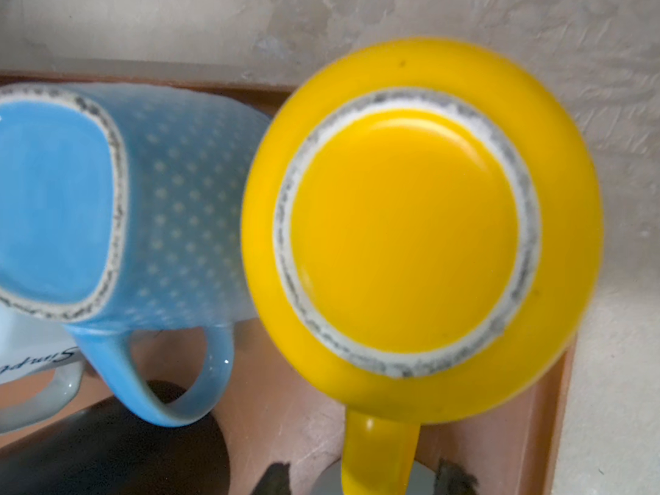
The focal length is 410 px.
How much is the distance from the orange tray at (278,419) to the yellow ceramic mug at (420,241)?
15.1 cm
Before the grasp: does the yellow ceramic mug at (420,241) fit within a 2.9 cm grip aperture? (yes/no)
No
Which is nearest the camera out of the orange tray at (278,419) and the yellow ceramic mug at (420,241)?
The yellow ceramic mug
